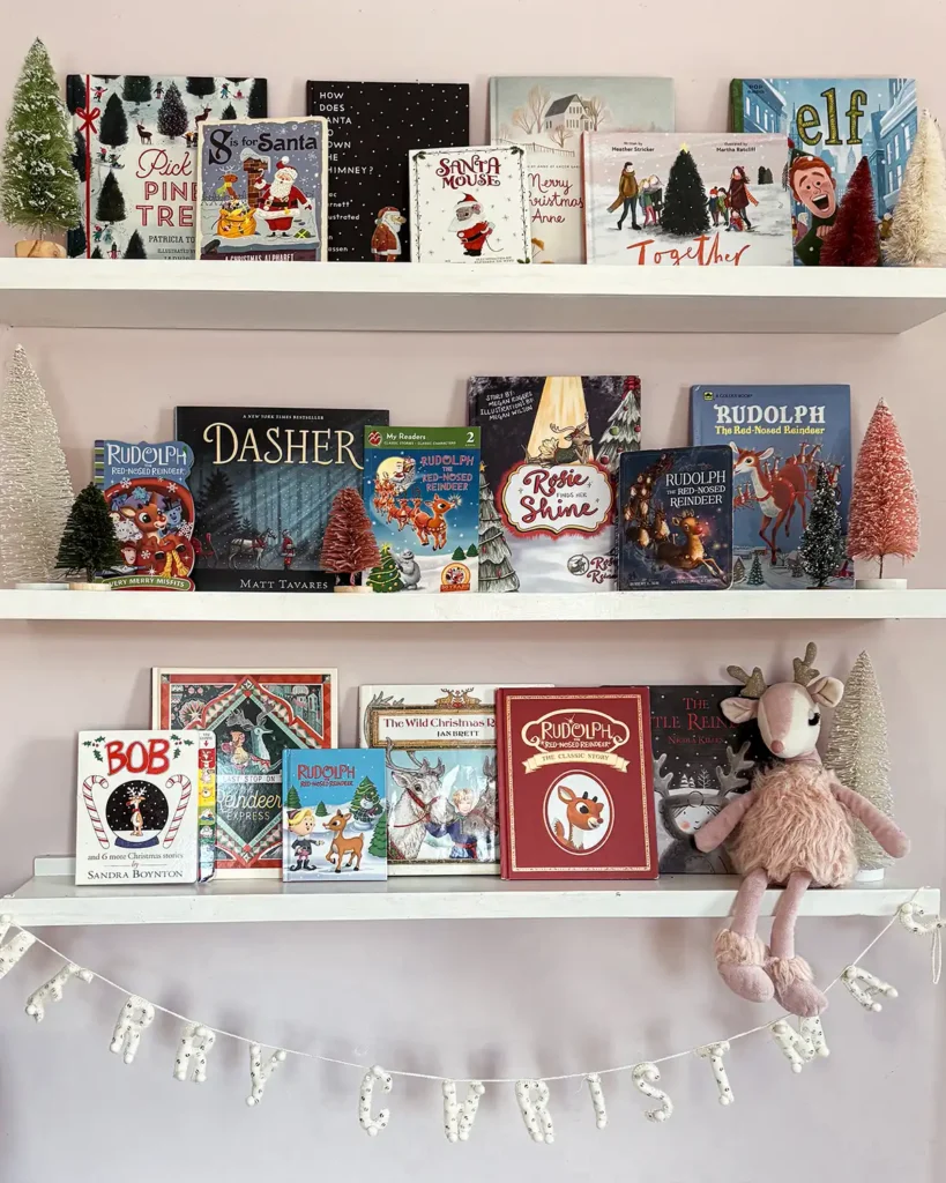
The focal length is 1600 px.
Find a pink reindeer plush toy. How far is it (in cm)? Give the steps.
Pixel: (788, 834)
Edges: (781, 1004), (812, 642)
Apparent size = √((812 − 781)² + (1004 − 642)²) = 363 px
Actual size ≈ 47.8 cm
Depth = focal length × actual size / apparent size = 1600 × 47.8 / 363 = 210.7 cm
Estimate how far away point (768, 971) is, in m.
2.09
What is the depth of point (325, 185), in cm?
216.5
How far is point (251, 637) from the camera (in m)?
2.24
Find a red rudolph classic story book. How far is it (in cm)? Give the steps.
Pixel: (576, 783)
Edges: (566, 689), (586, 878)
Apparent size = √((586 − 566)² + (878 − 689)²) = 190 px
Actual size ≈ 26.1 cm
Depth = focal length × actual size / apparent size = 1600 × 26.1 / 190 = 219.8 cm
